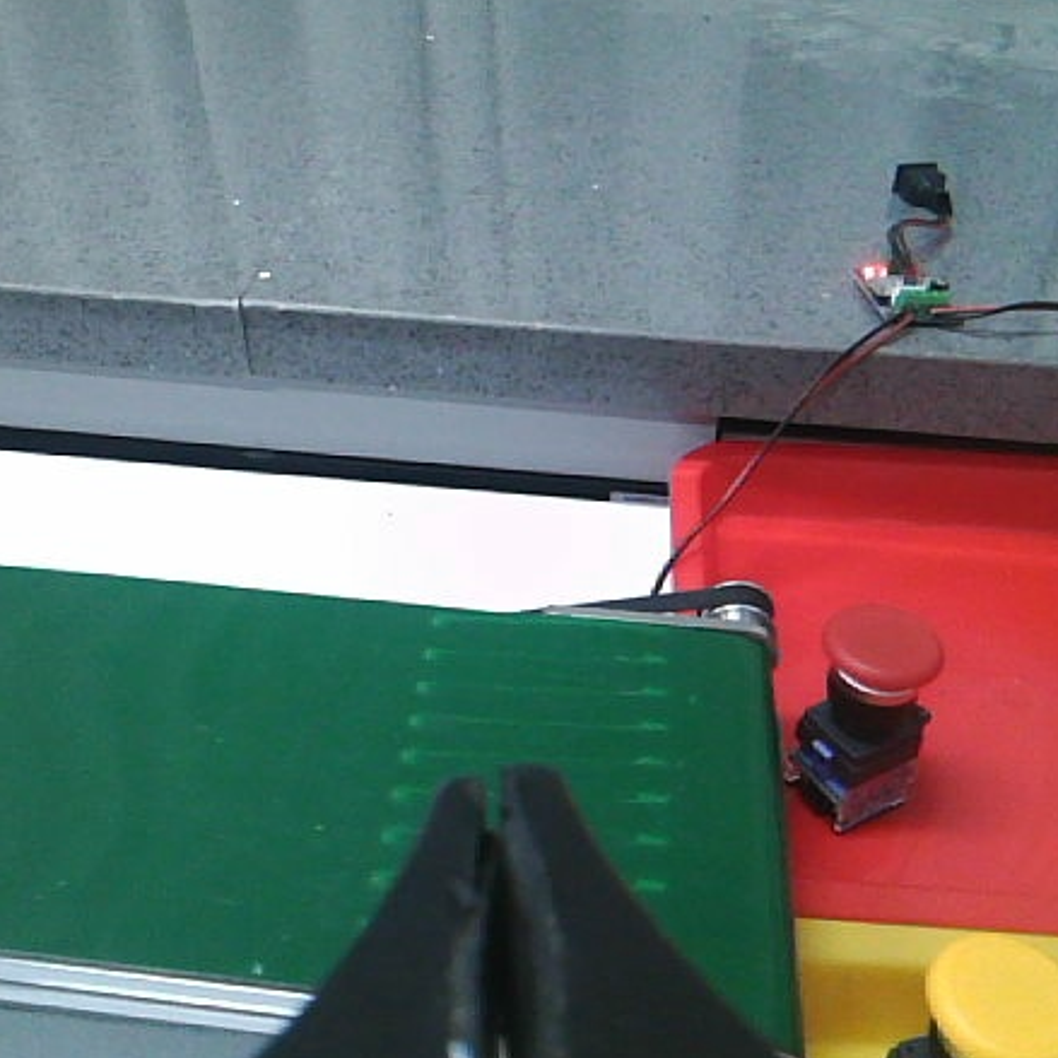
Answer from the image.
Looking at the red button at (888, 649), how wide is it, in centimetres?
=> 3.6 centimetres wide.
